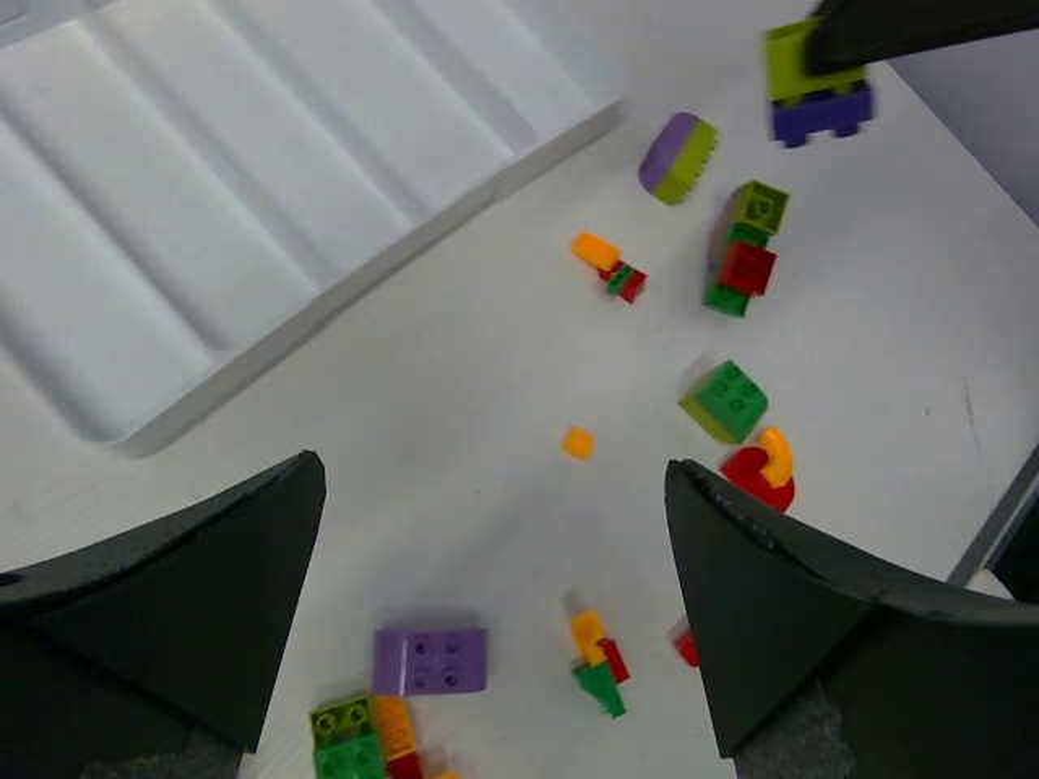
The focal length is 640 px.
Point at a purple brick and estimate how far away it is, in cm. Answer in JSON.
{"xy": [416, 661], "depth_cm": 32.9}
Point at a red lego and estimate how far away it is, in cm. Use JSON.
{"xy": [749, 263], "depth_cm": 46.0}
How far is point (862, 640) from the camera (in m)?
0.065
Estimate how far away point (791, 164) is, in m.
0.555
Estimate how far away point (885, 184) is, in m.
0.580
